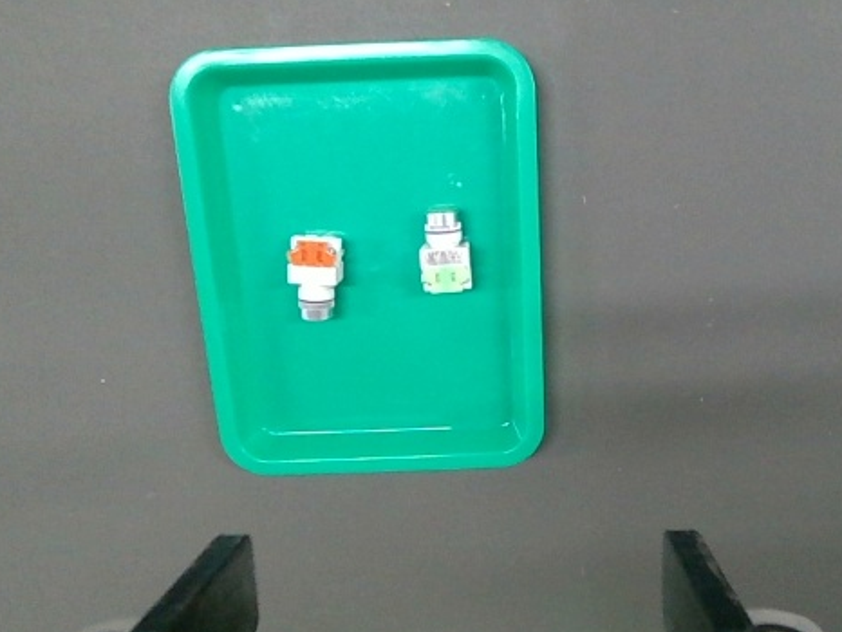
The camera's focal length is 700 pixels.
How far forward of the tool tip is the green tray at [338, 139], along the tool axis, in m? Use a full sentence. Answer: Ignoring sideways offset, the green tray at [338, 139] is ahead of the fingertips along the approach axis by 0.388 metres.
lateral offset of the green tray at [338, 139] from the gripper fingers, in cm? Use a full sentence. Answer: For the fingers to line up with the green tray at [338, 139], the hand should shift 11.9 centimetres left.
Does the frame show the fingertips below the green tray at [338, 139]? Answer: Yes.
